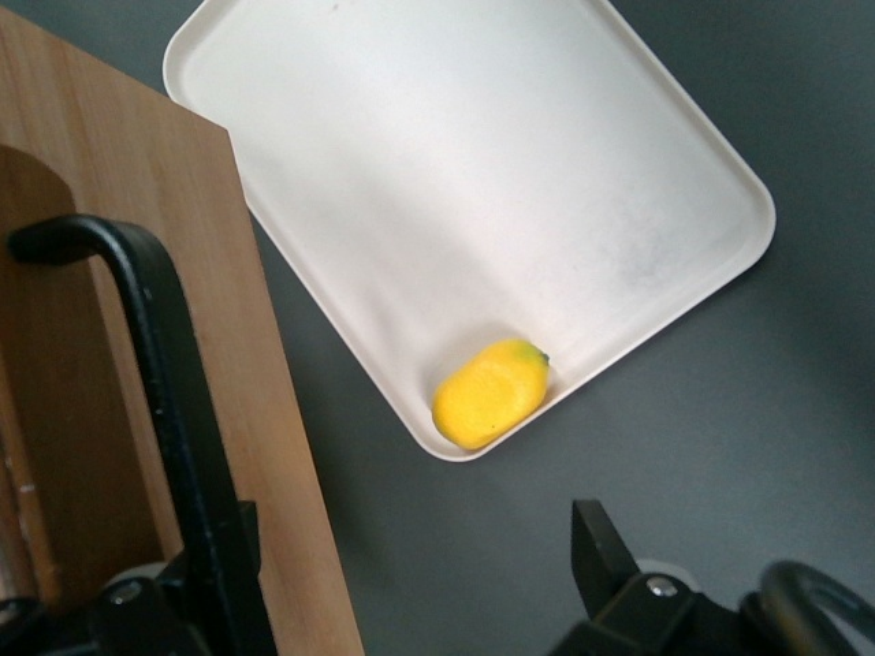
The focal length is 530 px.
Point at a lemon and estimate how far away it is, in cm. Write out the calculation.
Location: (499, 386)
Edges: (440, 431), (543, 354)
Size in the image = √((543 - 440)² + (431 - 354)²) = 129 px
Actual size ≈ 7.9 cm
Distance = focal length · actual size / size in the image = 530 · 7.9 / 129 = 32.5 cm
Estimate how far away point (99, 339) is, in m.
0.136
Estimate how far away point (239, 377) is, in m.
0.195
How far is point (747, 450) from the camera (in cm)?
32.4
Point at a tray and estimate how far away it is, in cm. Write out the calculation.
Location: (472, 171)
Edges: (292, 267), (626, 26)
Size in the image = √((626 - 292)² + (267 - 26)²) = 412 px
Actual size ≈ 26.9 cm
Distance = focal length · actual size / size in the image = 530 · 26.9 / 412 = 34.6 cm
